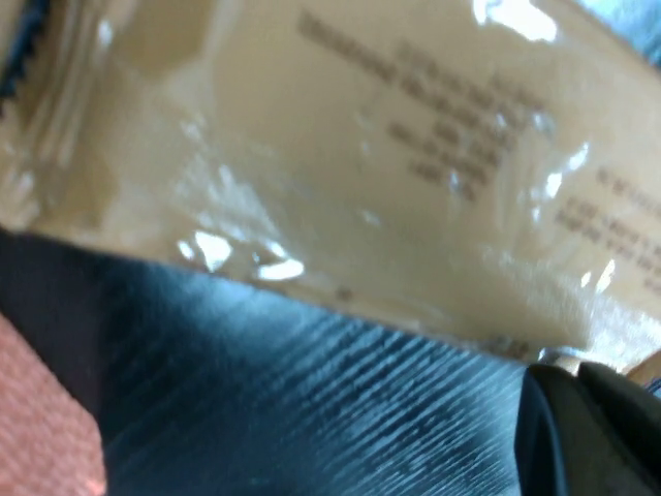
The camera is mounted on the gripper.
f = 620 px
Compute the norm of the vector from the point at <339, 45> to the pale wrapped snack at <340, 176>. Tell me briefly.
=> Around 2.0cm, point to point.
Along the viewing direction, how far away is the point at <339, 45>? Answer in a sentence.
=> It's roughly 8.6cm from the lens.
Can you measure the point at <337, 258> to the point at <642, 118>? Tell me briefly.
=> approx 5.8cm
